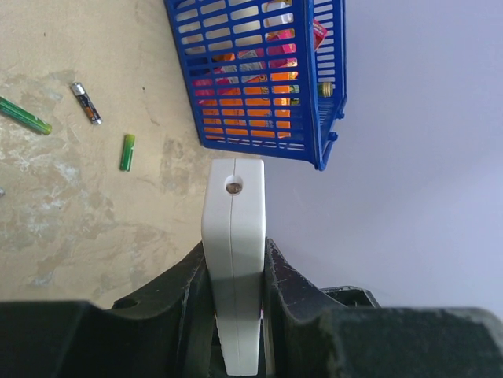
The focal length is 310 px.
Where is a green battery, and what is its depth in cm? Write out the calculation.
Pixel: (128, 147)
Endpoints: (124, 170), (130, 135)
Span in the image = √((130 - 124)² + (170 - 135)²) = 36 px
Real span ≈ 4.2 cm
Distance from the camera = focal length · real span / span in the image = 310 · 4.2 / 36 = 36.2 cm
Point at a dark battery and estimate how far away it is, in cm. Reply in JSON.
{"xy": [77, 88], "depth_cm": 29.2}
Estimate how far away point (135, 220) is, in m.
0.381
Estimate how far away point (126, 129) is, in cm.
36.1
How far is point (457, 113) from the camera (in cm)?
67.1
